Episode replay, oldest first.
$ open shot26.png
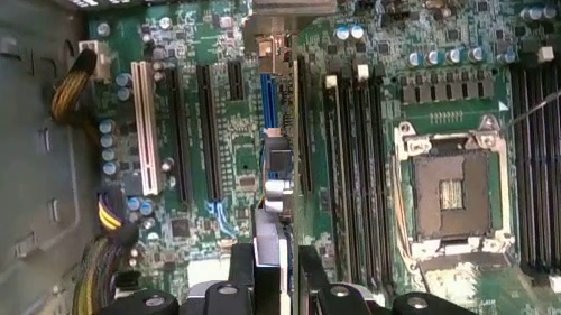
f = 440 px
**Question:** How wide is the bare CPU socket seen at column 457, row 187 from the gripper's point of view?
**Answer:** About 4.8cm.

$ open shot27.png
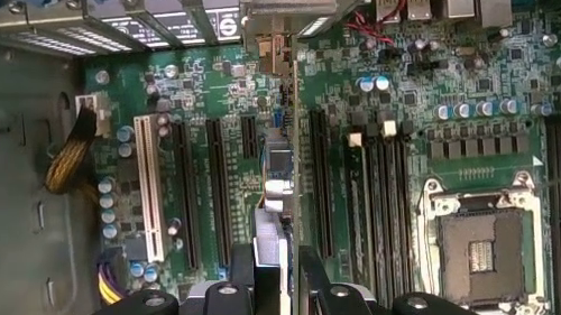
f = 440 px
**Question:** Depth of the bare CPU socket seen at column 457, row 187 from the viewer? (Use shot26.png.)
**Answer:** About 29.1cm.

